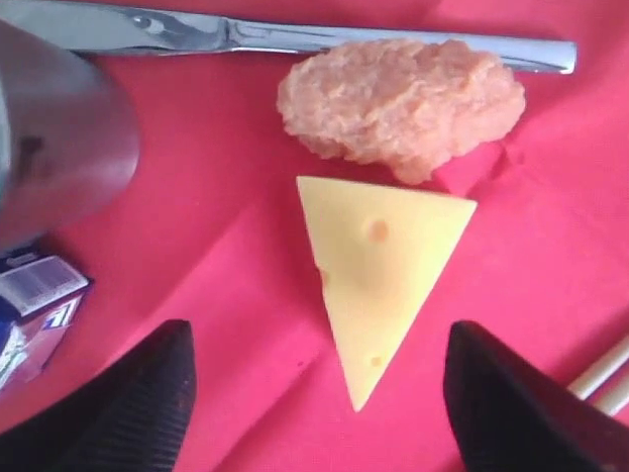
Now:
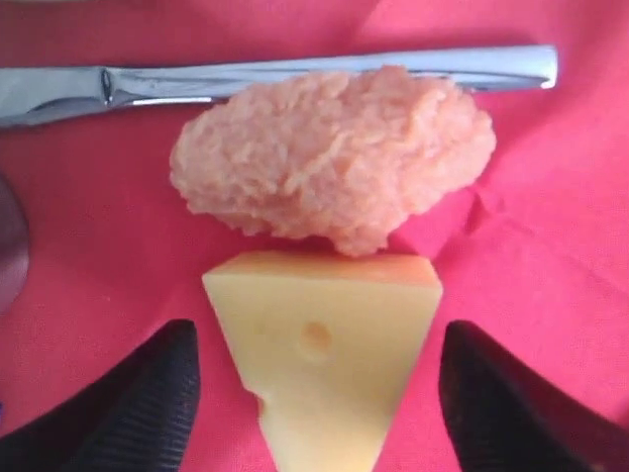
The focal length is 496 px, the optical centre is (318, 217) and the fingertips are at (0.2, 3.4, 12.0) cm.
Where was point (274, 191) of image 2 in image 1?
[357, 121]
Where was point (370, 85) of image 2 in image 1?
[438, 51]
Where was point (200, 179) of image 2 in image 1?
[302, 106]
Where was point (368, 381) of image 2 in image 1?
[410, 269]
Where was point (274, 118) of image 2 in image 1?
[363, 67]
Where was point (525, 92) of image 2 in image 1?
[549, 75]
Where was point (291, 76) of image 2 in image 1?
[379, 38]
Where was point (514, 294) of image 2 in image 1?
[523, 229]
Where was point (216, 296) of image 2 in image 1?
[306, 191]
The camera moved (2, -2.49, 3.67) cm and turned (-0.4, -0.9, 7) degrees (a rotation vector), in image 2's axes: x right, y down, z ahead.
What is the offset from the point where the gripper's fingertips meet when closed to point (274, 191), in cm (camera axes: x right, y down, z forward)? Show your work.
Match in image 1: (357, 121)
Lens distortion: small
Without the rotation = (357, 121) rotated by (0.4, 0.9, -7) degrees = (353, 113)
Shift in x = 353 - 274 = 79 px
Pixels from centre = 353 - 318 = 35 px
Depth = (focal length · move right - pixels from centre · move ahead) / shift = (496 · 2 - 35 · 3.67) / 79 = (992 - 128.45) / 79 = 863.55 / 79 = 10.9 cm
Right of the camera = (x - centre x) · depth / focal length = (274 - 318) · 10.9 / 496 = -1.0 cm
Down from the camera = (y - centre y) · depth / focal length = (191 - 217) · 10.9 / 496 = -0.6 cm
From the fingertips = (right, down, depth) - fingertips = (-1.0, -0.6, 10.9) - (0.2, 3.4, 12.0) = (-1.2, -4.0, -1.1) cm
Is that point where the fingertips would close? no
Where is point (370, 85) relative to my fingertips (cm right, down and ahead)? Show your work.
Match in image 1: (438, 51)
Lens distortion: small
Without the rotation = (438, 51) rotated by (0.4, 0.9, -7) degrees = (425, 33)
Shift in x = 425 - 370 = 55 px
Pixels from centre = 425 - 318 = 107 px
Depth = (focal length · move right - pixels from centre · move ahead) / shift = (496 · 2 - 107 · 3.67) / 55 = (992 - 392.69) / 55 = 599.31 / 55 = 10.9 cm
Right of the camera = (x - centre x) · depth / focal length = (370 - 318) · 10.9 / 496 = 1.1 cm
Down from the camera = (y - centre y) · depth / focal length = (85 - 217) · 10.9 / 496 = -2.9 cm
From the fingertips = (right, down, depth) - fingertips = (1.1, -2.9, 10.9) - (0.2, 3.4, 12.0) = (0.9, -6.3, -1.1) cm
Is that point where the fingertips would close? no
